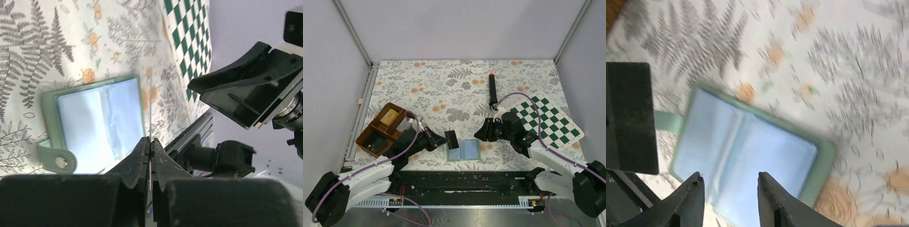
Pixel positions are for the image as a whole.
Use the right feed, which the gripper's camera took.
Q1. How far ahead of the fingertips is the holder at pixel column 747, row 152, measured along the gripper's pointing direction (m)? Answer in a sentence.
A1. Only counting the approach direction, the holder at pixel column 747, row 152 is forward of the fingertip plane by 0.070 m.

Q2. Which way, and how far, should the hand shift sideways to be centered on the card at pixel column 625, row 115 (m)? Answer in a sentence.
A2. The lateral move that lines the hand up with the card at pixel column 625, row 115 is 0.077 m to the left.

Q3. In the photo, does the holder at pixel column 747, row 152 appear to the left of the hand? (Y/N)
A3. N

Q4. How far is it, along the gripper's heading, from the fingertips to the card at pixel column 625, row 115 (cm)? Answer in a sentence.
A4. The along-axis distance from the fingertips to the card at pixel column 625, row 115 works out to 6.8 cm.

